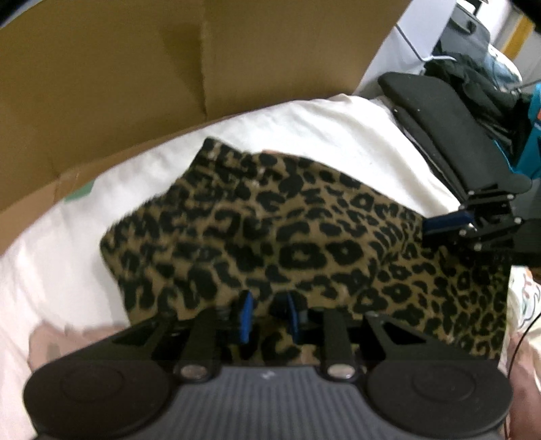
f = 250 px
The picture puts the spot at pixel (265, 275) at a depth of 6.5 in.
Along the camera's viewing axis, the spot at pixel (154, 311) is 5.6 in out.
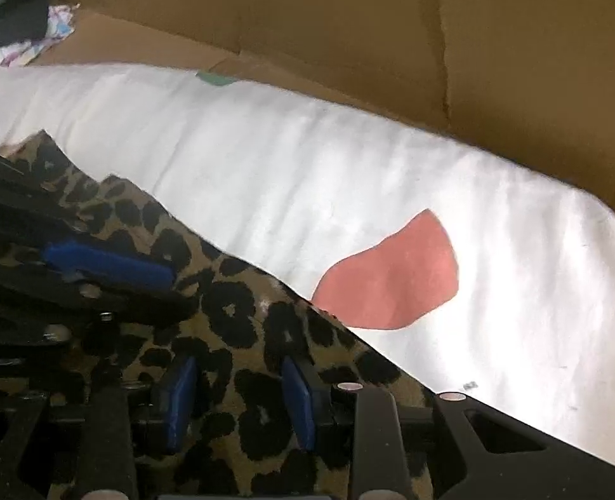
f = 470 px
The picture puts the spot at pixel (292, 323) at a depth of 6.4 in.
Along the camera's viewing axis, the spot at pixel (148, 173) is 10.3 in out.
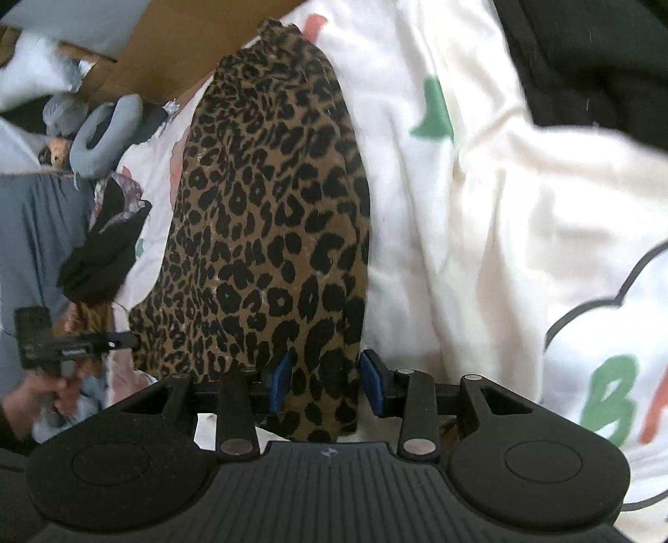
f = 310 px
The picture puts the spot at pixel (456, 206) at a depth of 4.9 in.
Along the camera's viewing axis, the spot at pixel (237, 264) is 8.6 in out.
